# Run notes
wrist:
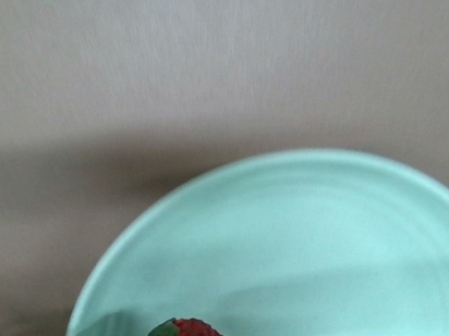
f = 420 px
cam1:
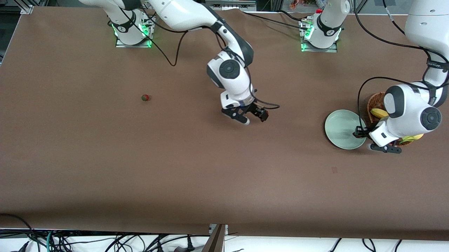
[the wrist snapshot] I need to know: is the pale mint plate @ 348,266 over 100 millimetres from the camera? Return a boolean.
true
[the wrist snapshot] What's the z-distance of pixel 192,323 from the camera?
approximately 158 millimetres
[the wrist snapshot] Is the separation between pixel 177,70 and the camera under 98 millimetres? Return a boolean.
false
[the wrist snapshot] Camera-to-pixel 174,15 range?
approximately 172 millimetres
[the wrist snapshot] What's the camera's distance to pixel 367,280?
approximately 192 millimetres
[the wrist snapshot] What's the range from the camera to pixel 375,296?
approximately 193 millimetres
